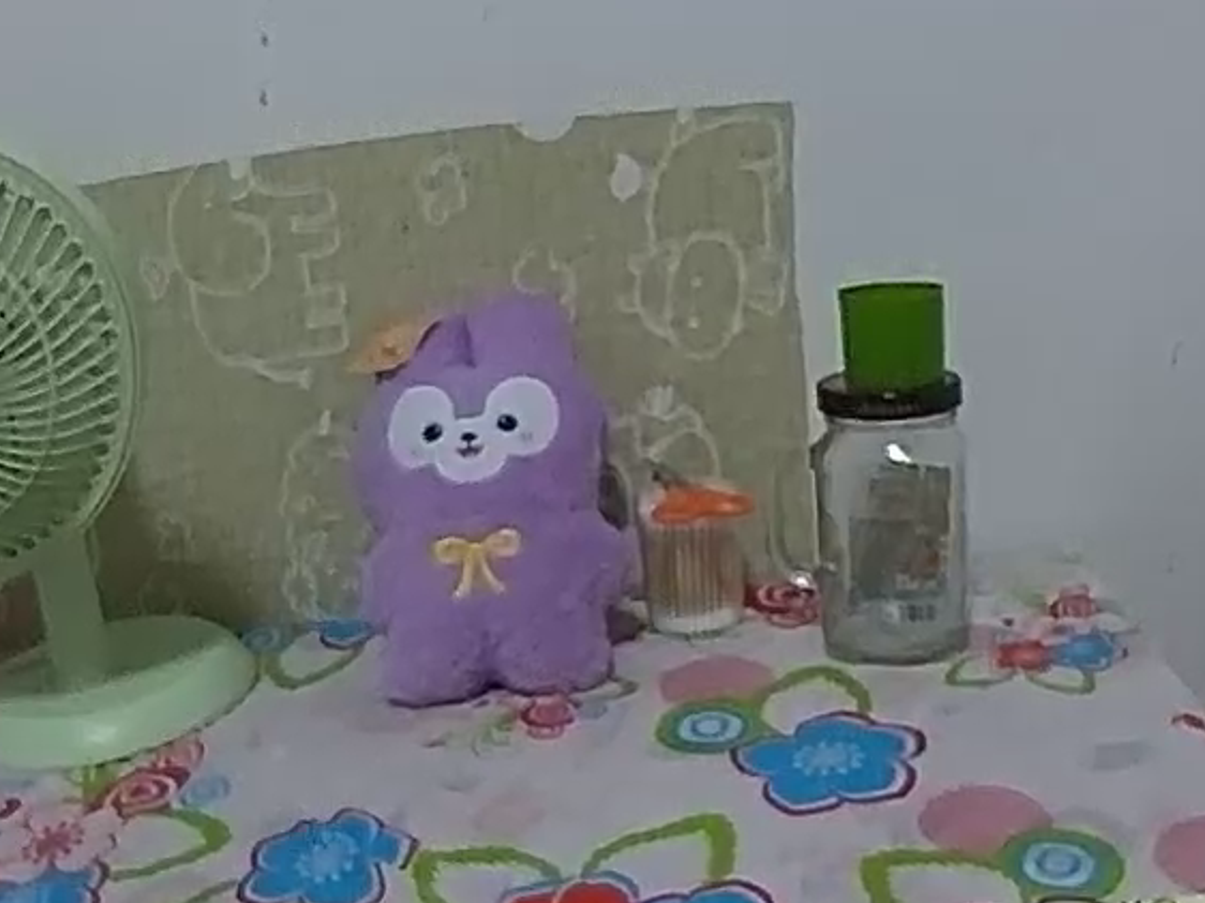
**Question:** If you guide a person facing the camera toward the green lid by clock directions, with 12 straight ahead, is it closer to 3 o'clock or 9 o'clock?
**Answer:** 9 o'clock

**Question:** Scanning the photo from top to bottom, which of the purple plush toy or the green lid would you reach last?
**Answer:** The purple plush toy

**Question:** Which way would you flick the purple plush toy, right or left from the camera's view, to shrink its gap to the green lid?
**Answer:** Right

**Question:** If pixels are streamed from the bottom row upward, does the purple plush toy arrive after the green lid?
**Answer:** No

